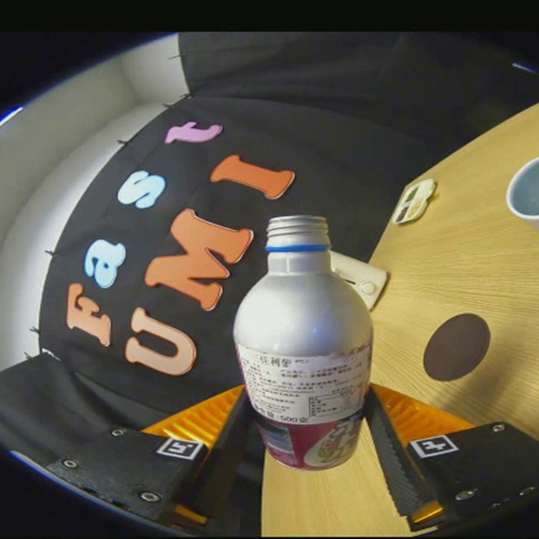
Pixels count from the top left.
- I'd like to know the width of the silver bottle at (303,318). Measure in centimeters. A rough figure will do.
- 6 centimeters
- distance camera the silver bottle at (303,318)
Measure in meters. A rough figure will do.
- 0.10 meters
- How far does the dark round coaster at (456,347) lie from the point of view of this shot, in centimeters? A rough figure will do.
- 21 centimeters
